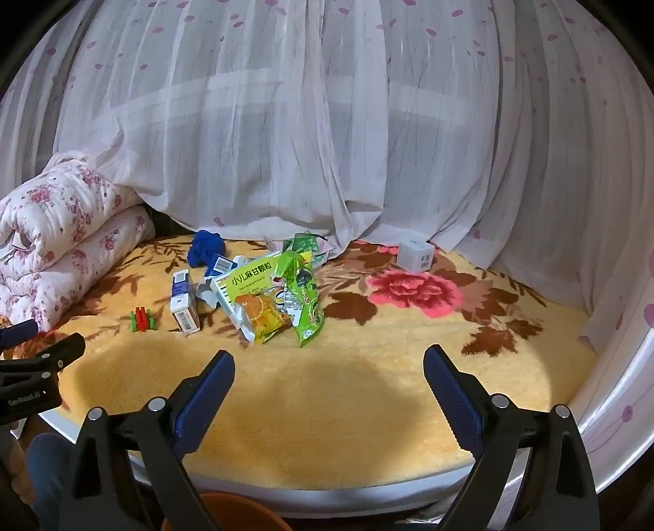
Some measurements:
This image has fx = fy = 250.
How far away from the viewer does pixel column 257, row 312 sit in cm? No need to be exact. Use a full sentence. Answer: Relative to the camera, pixel column 257, row 312 sits at a depth of 32 cm.
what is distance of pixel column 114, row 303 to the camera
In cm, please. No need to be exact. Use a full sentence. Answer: The camera depth at pixel column 114, row 303 is 38 cm.
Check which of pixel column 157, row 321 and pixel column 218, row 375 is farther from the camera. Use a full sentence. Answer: In terms of distance to the camera, between pixel column 157, row 321 and pixel column 218, row 375 the larger belongs to pixel column 157, row 321.
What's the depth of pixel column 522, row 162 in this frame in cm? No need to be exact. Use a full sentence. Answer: From the look of it, pixel column 522, row 162 is 51 cm from the camera.
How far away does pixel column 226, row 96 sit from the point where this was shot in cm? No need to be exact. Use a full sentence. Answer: From where the picture was taken, pixel column 226, row 96 is about 50 cm away.
